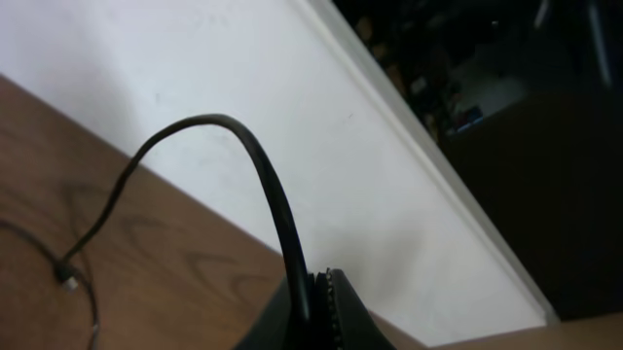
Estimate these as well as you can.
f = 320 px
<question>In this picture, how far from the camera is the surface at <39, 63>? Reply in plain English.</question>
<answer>The surface at <39, 63> is at a depth of 15.5 in.</answer>
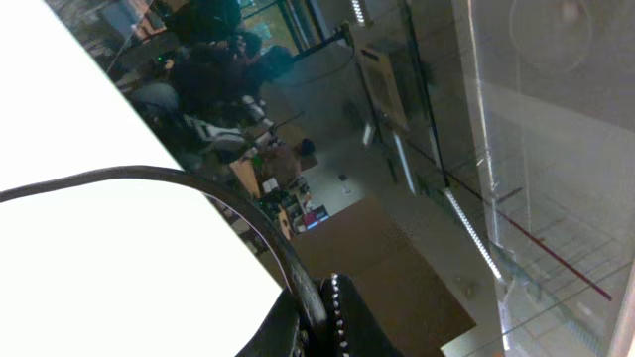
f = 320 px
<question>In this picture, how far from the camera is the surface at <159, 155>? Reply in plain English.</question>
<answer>The surface at <159, 155> is at a depth of 15.1 in.</answer>
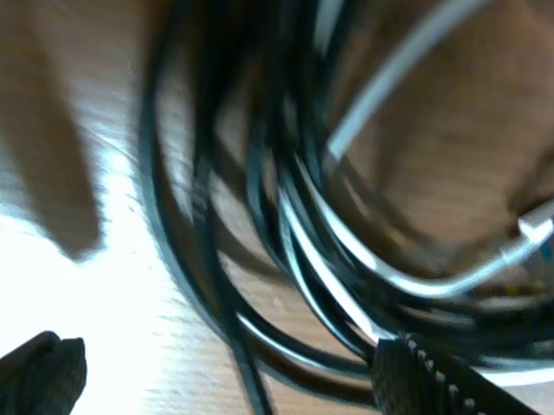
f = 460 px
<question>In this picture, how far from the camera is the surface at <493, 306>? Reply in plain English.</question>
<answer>The surface at <493, 306> is at a depth of 5.7 in.</answer>
